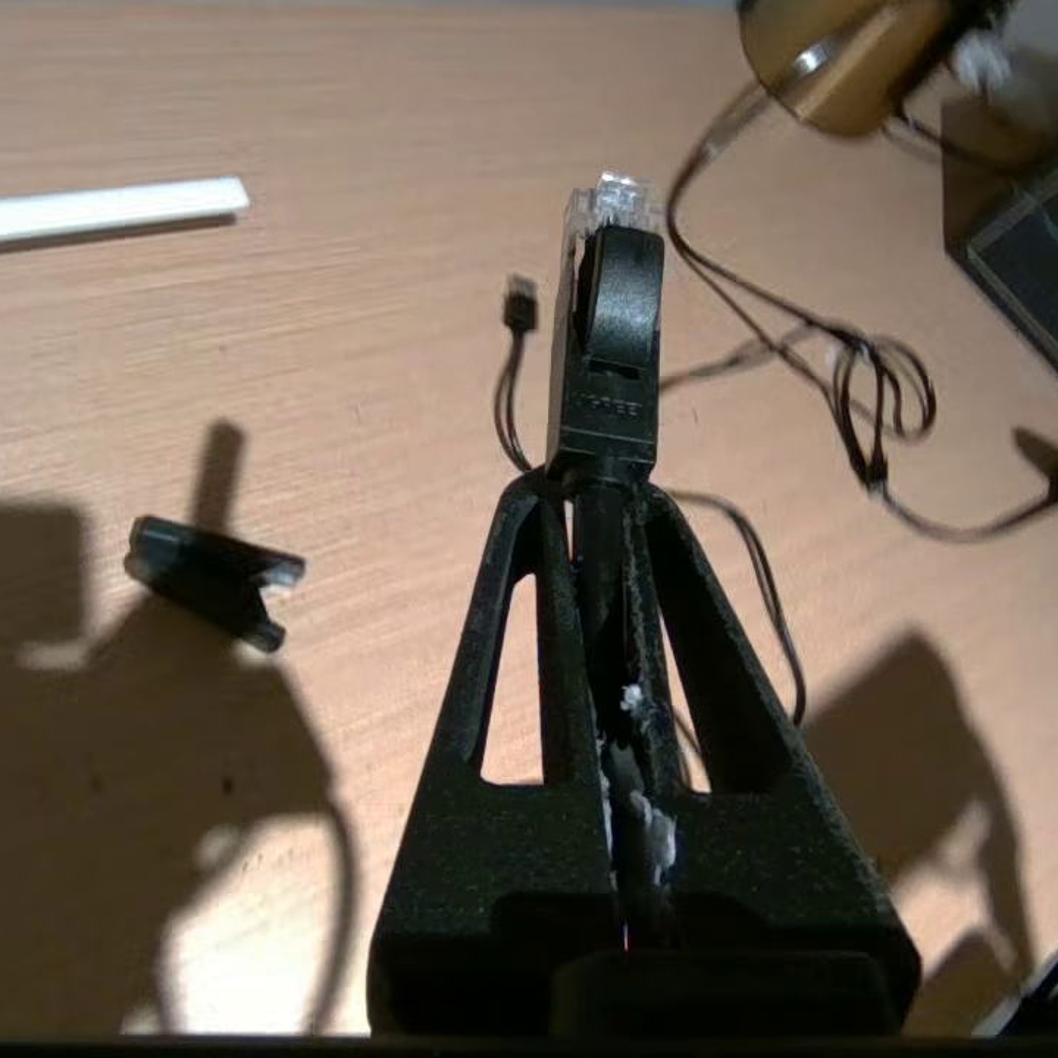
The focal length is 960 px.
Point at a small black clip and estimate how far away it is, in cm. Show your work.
Pixel: (197, 567)
Opposite edges: (126, 556), (262, 598)
Span in pixels = sqrt((262 - 126)^2 + (598 - 556)^2) = 142 px
Real span: about 5.2 cm
Depth = focal length * real span / span in pixels = 960 * 5.2 / 142 = 35.2 cm
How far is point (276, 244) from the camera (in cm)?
45.8
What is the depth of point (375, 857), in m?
0.35
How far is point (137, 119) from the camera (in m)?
0.46
